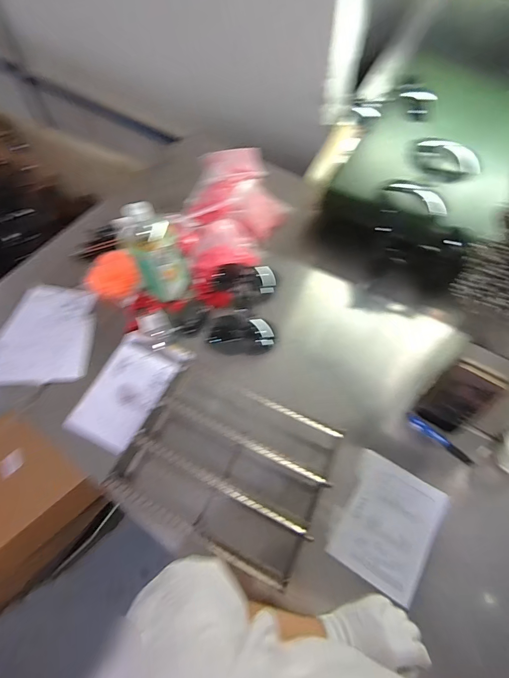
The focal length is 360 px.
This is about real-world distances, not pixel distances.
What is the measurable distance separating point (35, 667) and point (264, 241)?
5.312 feet

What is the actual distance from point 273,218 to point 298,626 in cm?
77.9

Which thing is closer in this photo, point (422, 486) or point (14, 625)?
point (422, 486)

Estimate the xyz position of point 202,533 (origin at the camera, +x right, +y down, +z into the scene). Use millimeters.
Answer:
(-75, 282, 525)

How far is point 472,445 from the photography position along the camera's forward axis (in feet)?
2.061

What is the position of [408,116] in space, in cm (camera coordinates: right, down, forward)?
(35.2, -50.9, 82.5)

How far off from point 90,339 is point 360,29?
965 millimetres

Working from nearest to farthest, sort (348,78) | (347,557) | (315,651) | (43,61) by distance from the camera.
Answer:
(315,651), (347,557), (348,78), (43,61)

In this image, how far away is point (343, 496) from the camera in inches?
23.15

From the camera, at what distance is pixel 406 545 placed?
1.794 ft

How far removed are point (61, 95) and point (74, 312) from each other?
5.226 ft

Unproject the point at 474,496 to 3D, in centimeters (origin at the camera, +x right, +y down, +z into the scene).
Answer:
(44.4, 31.8, 73.1)

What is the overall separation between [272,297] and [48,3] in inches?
64.89

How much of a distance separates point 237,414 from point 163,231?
0.374 m

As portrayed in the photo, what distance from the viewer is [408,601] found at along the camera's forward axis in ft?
1.676

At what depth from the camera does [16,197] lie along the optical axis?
1.138m

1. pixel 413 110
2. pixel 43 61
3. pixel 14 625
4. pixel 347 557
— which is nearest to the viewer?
pixel 347 557

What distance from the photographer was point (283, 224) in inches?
36.04

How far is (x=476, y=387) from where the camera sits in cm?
54.4

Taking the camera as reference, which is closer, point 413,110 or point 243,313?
point 243,313

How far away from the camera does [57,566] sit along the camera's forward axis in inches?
43.14

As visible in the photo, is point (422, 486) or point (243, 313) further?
point (243, 313)

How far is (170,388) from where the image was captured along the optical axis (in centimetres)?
63.6
